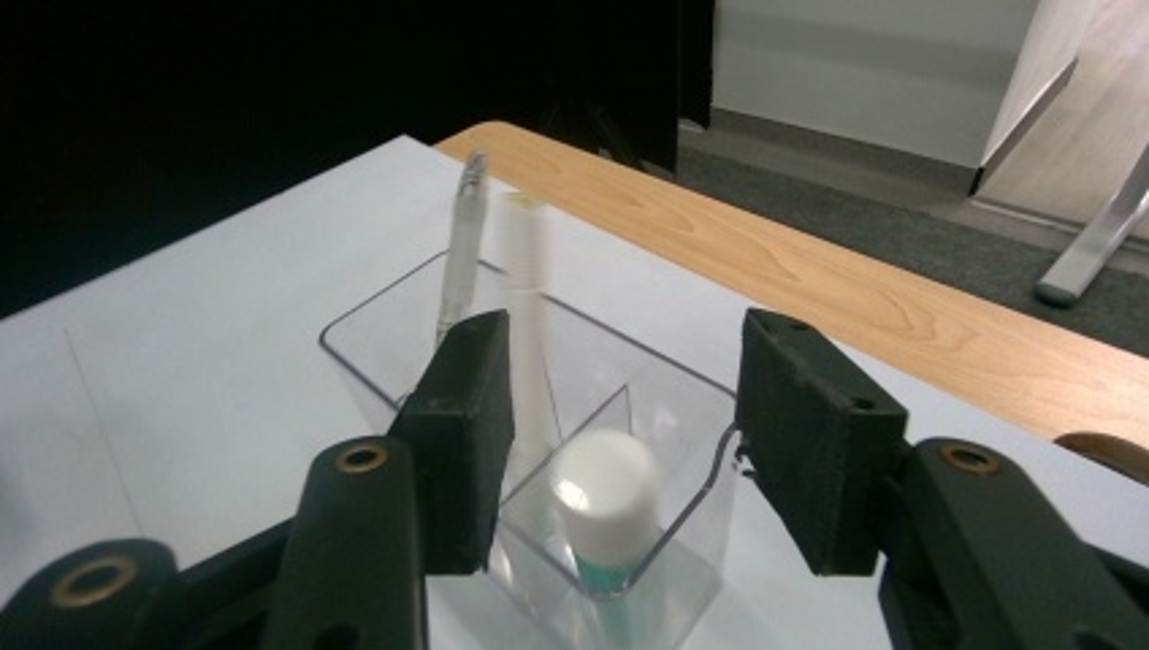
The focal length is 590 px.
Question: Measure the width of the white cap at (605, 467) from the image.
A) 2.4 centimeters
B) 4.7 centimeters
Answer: A

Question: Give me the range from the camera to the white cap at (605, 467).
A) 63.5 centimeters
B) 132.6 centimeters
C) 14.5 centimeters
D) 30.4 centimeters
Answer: C

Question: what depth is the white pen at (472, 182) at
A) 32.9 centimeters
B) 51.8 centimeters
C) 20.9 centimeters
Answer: C

